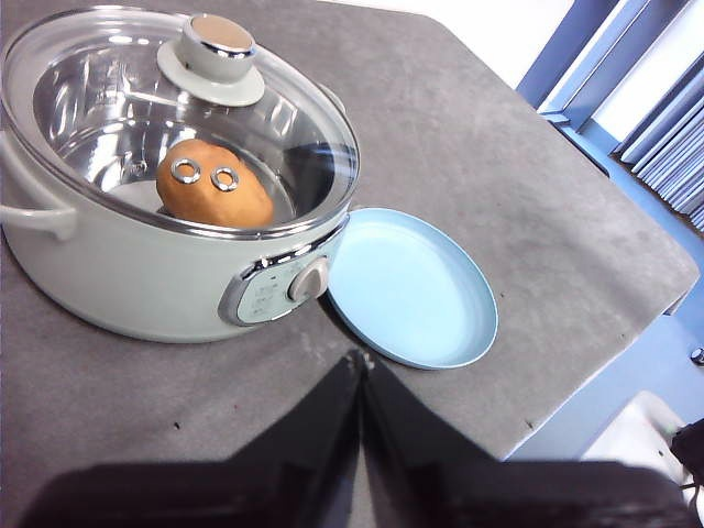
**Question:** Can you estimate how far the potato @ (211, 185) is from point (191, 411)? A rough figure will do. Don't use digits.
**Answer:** Sixteen centimetres.

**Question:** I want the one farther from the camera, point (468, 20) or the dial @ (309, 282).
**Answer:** Point (468, 20).

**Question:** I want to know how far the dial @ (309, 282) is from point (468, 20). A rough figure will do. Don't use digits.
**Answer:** One hundred seventeen centimetres.

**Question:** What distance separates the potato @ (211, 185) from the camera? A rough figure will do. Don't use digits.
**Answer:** Thirty-six centimetres.

